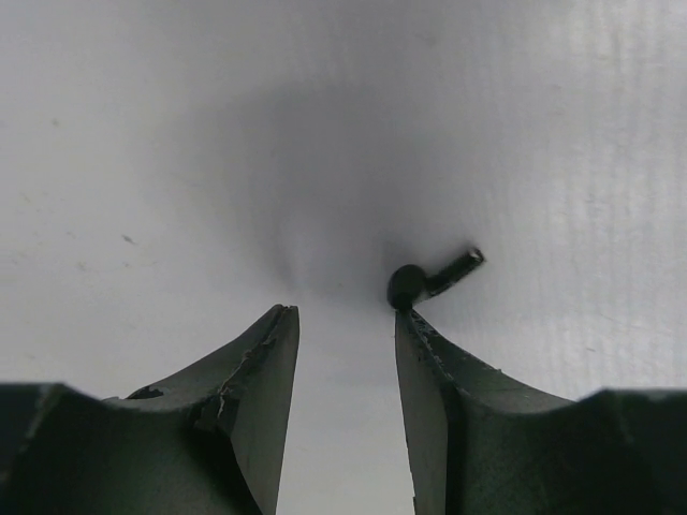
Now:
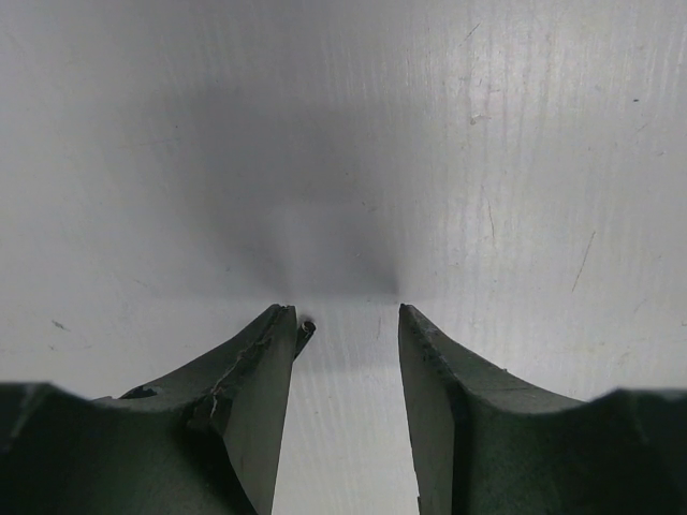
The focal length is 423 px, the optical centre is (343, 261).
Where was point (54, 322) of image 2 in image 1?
[123, 236]
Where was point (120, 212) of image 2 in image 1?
[158, 99]
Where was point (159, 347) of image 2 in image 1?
[218, 258]
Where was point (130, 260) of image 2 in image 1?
[176, 155]
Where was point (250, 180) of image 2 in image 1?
[280, 30]
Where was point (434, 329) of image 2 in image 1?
on the gripper
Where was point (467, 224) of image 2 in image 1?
[572, 42]
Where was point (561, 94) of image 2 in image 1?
out of view
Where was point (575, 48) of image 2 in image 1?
out of view
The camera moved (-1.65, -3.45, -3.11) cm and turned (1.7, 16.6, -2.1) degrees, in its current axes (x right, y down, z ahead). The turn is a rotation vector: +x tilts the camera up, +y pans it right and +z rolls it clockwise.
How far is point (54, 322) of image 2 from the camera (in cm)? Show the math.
Same point in image 1: (123, 236)
Lens distortion: small
Without the rotation = (123, 236) rotated by (-1.7, -16.6, 2.1) degrees = (-65, 232)
Parallax in x = -65 - 54 = -119 px
Pixels from centre = -65 - 343 = -408 px
Depth = (focal length · move right - pixels from centre · move ahead) / parallax = (423 · (-1.65) - (-408) · (-3.11)) / (-119) = (-697.95 - 1268.88) / (-119) = -1966.83 / (-119) = 16.5 cm
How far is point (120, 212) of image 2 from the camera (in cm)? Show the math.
Same point in image 1: (158, 99)
Lens distortion: small
Without the rotation = (158, 99) rotated by (-1.7, -16.6, 2.1) degrees = (-3, 73)
Parallax in y = 73 - 212 = -139 px
Pixels from centre = 73 - 261 = -188 px
Depth = (focal length · move down - pixels from centre · move ahead) / parallax = (423 · (-3.45) - (-188) · (-3.11)) / (-139) = (-1459.35 - 584.68) / (-139) = -2044.03 / (-139) = 14.7 cm
